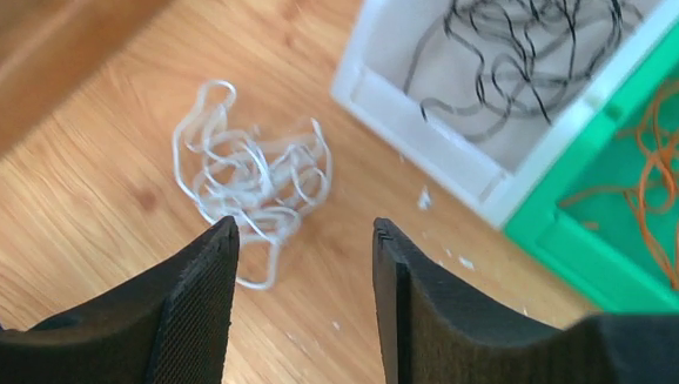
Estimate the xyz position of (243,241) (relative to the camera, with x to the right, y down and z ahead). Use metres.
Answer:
(-0.057, 0.029, 0.303)

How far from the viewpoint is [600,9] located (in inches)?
11.19

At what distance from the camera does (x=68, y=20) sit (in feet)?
1.040

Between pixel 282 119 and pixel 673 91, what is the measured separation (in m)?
0.218

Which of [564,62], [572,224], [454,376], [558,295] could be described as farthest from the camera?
[564,62]

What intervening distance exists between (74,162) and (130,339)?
0.309 metres

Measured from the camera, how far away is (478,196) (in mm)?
254

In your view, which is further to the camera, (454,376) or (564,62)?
(564,62)

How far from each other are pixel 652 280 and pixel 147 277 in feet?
0.699

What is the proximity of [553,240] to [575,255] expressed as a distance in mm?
11

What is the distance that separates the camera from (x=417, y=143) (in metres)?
0.265

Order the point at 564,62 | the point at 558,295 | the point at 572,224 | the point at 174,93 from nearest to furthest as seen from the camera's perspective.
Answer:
the point at 572,224 < the point at 558,295 < the point at 564,62 < the point at 174,93

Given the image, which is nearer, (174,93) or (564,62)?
(564,62)

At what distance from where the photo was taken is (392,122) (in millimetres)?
270

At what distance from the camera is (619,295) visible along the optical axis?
22.8 cm

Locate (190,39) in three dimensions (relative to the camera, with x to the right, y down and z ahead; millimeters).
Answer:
(-106, -109, 353)

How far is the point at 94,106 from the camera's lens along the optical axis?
1.142 feet

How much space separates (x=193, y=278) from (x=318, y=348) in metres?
0.192

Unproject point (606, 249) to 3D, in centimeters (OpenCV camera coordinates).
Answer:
(11.8, 2.5, 22.7)

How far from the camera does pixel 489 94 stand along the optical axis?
0.303 meters

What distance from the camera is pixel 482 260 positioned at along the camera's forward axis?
28.0cm

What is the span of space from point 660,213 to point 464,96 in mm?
121

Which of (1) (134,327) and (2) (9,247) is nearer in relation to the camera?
(1) (134,327)
